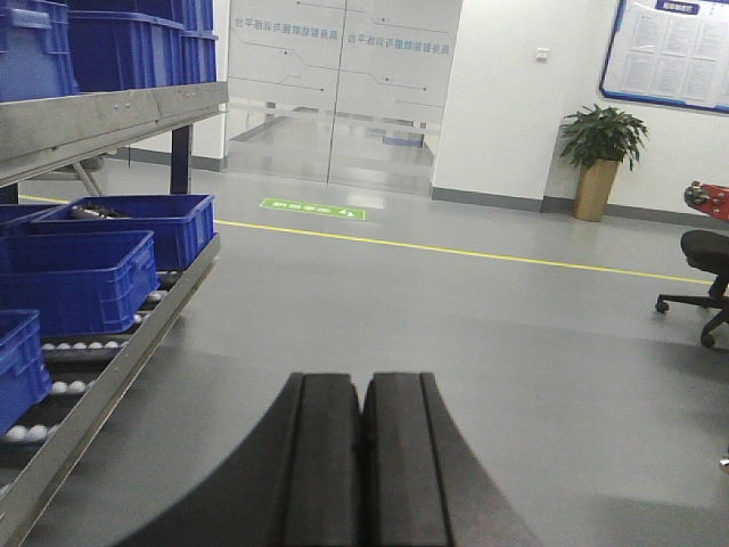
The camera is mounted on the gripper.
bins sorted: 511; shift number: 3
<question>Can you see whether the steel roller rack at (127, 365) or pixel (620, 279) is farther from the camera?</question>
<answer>pixel (620, 279)</answer>
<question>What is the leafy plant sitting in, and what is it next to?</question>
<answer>The plant is in a tall tan pot next to the white wall.</answer>
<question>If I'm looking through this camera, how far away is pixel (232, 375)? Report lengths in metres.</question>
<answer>about 1.86 metres</answer>
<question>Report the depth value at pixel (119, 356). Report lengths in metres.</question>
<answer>about 1.19 metres</answer>
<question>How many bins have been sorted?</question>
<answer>511 bins have been sorted.</answer>
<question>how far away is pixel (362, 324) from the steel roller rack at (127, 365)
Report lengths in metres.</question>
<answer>about 1.23 metres</answer>
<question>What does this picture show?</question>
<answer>It shows a bright indoor workspace with a smooth grey floor, blue plastic bins on a metal rack at the left, a potted plant by the far wall and a black swivel chair at the right, with dark gripper jaws at the bottom.</answer>
